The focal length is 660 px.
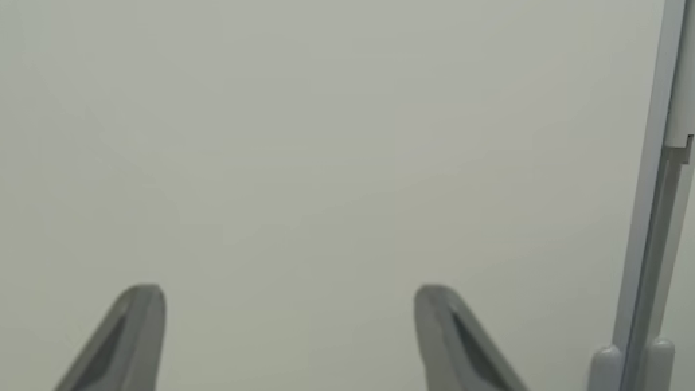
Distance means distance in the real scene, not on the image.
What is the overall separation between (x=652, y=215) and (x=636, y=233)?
0.030 meters

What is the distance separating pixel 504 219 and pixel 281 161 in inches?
10.45

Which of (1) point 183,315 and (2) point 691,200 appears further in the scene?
(2) point 691,200

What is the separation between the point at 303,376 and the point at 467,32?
0.405 metres

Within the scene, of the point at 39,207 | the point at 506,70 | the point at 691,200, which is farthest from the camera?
the point at 691,200

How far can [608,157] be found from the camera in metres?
0.772

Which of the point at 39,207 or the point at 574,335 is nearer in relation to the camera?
the point at 39,207

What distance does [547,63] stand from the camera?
0.721m

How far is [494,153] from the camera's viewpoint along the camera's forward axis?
28.62 inches

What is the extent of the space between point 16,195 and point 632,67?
2.142 feet

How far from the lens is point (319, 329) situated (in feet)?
2.347

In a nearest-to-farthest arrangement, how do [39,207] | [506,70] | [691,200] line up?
1. [39,207]
2. [506,70]
3. [691,200]

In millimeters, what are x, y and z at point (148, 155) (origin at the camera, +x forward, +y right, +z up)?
(621, -188, 38)

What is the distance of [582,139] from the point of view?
0.755 metres

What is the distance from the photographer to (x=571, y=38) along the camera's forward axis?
72.3 centimetres

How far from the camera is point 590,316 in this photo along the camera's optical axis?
2.694 ft

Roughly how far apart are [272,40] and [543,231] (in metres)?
0.377

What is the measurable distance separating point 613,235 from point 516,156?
0.174m

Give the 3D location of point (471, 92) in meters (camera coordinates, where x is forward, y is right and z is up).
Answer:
(0.703, 0.128, 0.106)

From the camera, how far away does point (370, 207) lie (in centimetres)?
70.0

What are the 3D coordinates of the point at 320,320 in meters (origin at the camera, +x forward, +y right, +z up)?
(0.714, -0.029, -0.138)

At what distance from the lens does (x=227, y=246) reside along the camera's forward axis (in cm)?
66.4
